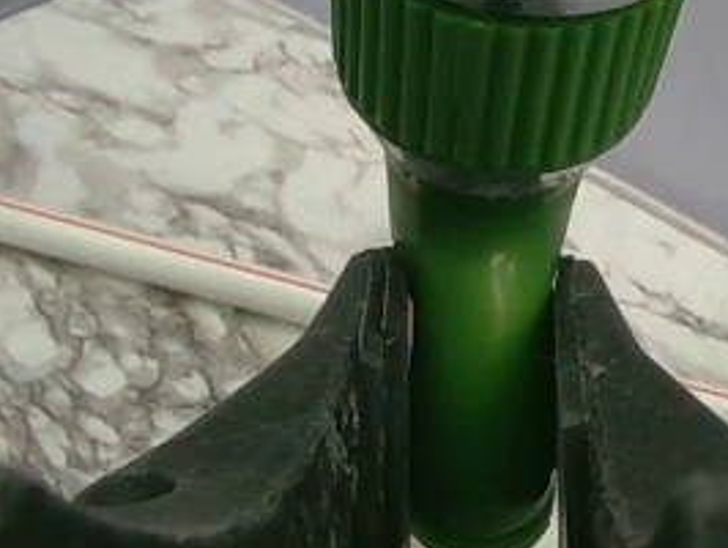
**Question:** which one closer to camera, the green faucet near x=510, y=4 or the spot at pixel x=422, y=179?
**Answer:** The green faucet near x=510, y=4.

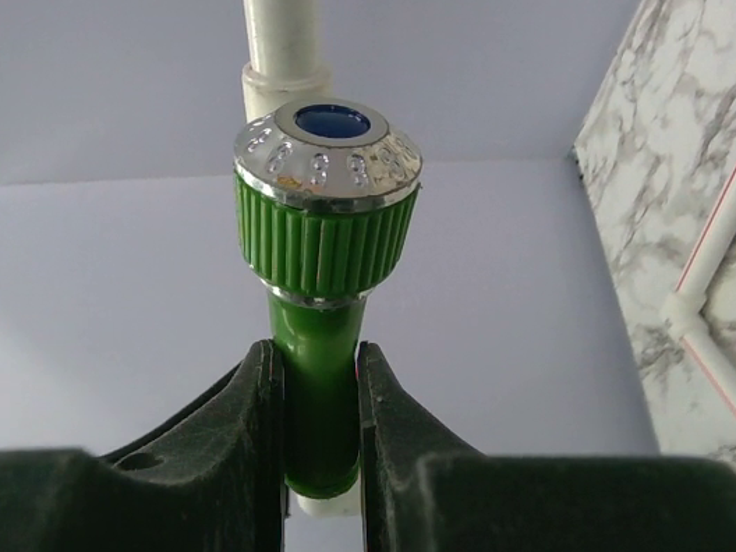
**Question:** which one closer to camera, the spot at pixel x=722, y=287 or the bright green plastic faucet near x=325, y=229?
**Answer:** The bright green plastic faucet near x=325, y=229.

